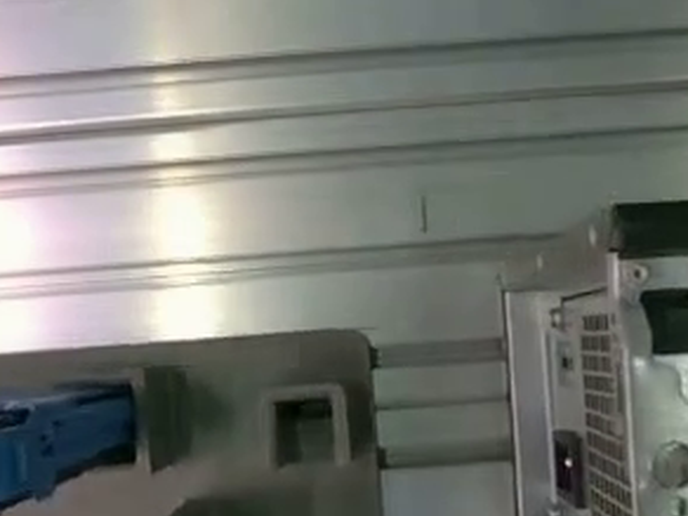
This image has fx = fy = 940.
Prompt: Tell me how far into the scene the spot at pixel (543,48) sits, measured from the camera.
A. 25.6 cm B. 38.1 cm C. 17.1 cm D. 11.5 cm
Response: B.

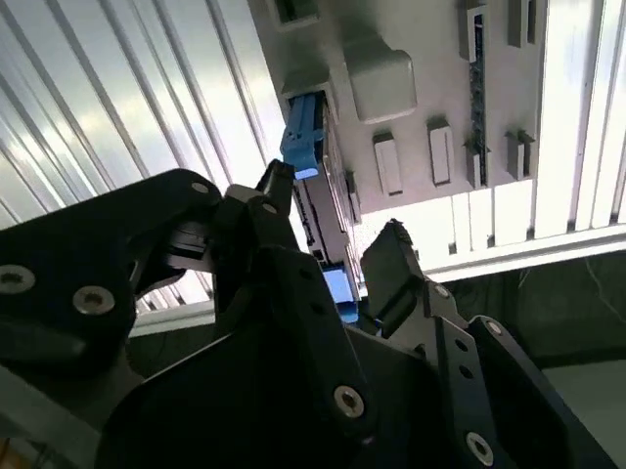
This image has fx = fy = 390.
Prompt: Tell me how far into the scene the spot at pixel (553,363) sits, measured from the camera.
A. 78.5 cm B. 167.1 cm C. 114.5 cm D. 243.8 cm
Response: B.

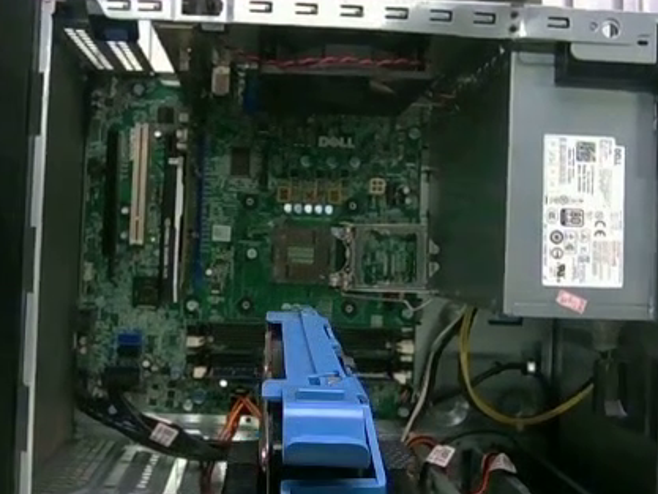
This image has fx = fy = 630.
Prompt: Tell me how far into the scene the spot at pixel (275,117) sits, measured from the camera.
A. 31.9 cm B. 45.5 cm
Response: B.

